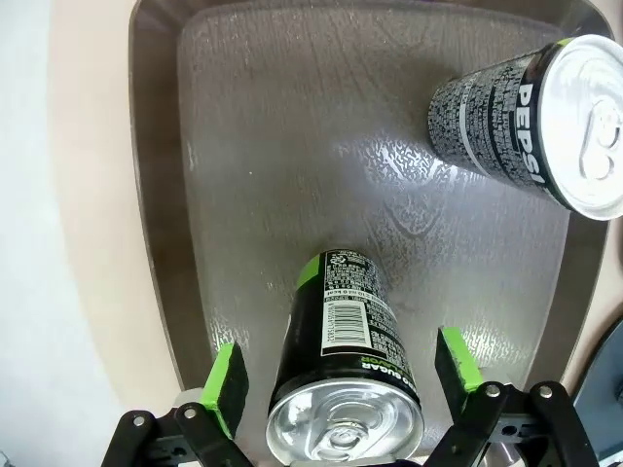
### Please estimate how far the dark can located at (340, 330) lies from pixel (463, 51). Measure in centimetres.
16.3 cm

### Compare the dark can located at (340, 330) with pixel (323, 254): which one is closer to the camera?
The dark can located at (340, 330)

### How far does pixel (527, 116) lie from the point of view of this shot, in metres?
0.074 m

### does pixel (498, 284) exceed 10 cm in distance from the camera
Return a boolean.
True

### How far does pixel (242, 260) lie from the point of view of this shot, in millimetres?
210 mm

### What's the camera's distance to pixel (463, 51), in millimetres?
162 mm

